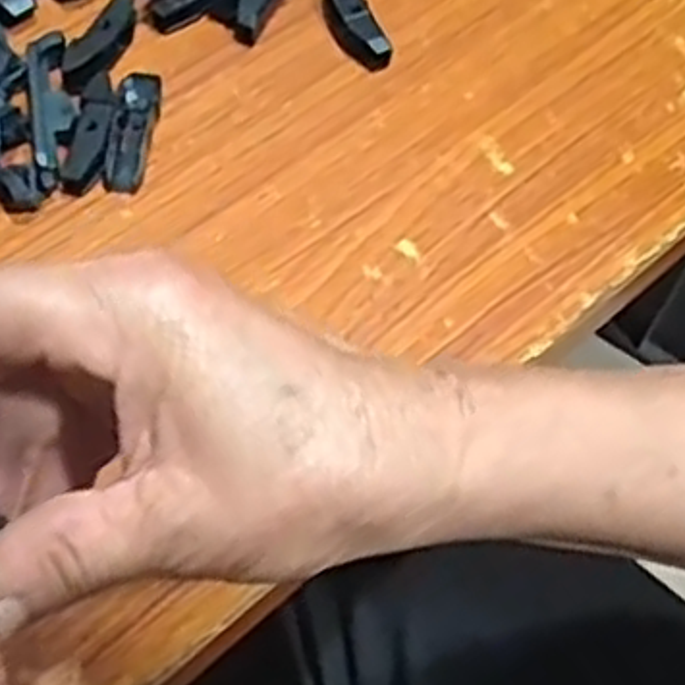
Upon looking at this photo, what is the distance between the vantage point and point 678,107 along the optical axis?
476 mm

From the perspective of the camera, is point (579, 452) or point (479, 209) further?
point (479, 209)

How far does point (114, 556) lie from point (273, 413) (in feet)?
0.149

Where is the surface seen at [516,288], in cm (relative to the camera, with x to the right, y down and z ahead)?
(6.5, -2.0, 43.2)

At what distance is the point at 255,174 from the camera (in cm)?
45.0

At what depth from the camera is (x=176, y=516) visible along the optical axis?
0.249 m

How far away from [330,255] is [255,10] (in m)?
0.116

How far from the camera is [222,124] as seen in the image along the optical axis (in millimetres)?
460

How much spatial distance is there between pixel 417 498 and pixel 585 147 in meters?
0.245

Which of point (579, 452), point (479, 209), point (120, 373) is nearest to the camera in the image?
point (120, 373)

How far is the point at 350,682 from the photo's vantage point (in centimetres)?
48.8

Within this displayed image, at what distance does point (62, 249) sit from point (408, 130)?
0.146 metres

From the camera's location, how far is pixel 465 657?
48.0 cm

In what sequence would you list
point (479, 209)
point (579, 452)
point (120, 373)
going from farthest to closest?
point (479, 209), point (579, 452), point (120, 373)

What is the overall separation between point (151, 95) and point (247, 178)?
0.053 m

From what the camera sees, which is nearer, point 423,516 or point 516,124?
point 423,516

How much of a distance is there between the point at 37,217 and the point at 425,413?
8.76 inches

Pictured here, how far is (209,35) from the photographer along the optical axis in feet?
1.576

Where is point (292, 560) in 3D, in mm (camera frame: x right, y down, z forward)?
(-11, 48, 259)

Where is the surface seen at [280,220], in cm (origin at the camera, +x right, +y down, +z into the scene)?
(-2.4, -4.7, 44.1)

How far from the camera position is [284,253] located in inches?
17.07

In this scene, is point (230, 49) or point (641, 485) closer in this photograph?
point (641, 485)

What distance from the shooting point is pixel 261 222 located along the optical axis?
17.32 inches
